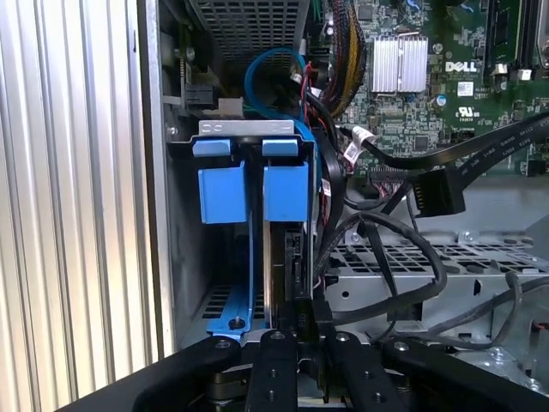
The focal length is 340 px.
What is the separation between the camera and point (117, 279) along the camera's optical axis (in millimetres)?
325

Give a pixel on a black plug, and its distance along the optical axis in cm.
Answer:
(438, 190), 10.2 cm

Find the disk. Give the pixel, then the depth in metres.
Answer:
(284, 258), 0.171 metres

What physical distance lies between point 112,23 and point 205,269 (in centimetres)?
23.6

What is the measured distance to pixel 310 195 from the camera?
16.3 centimetres

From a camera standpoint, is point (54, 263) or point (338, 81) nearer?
point (338, 81)

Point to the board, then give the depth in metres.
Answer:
(430, 104), 0.286 metres

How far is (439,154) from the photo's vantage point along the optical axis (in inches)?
6.60

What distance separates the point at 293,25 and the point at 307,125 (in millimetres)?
57

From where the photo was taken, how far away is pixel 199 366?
9.9cm

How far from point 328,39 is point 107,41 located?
0.20m

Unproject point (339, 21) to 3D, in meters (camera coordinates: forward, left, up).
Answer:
(0.205, -0.039, 0.115)

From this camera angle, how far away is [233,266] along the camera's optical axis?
30.8 cm

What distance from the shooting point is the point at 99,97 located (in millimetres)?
305

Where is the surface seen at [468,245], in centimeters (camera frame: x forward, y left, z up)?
(30.4, -17.5, -3.3)

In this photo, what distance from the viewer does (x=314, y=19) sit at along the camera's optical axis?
0.26 m

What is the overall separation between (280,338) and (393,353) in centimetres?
3.7

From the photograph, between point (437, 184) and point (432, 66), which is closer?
point (437, 184)

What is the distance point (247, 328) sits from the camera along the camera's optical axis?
19.7cm

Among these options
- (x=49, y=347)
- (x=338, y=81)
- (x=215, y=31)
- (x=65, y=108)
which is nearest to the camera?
(x=215, y=31)
